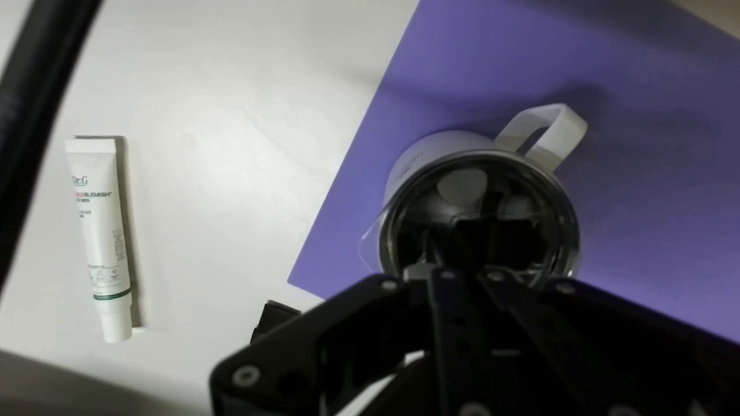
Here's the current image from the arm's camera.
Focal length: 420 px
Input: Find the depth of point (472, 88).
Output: 25.6 centimeters
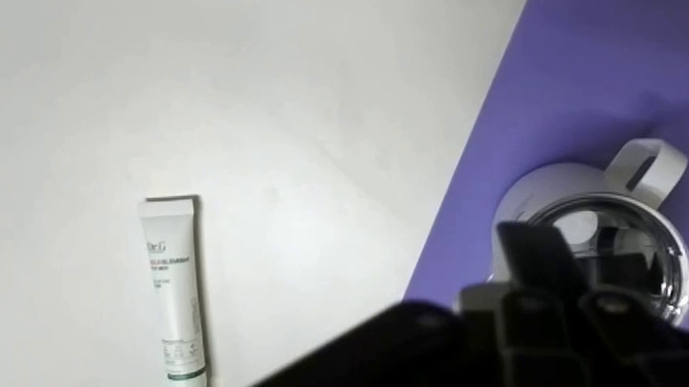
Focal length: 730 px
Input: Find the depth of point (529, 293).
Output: 12.9 centimeters
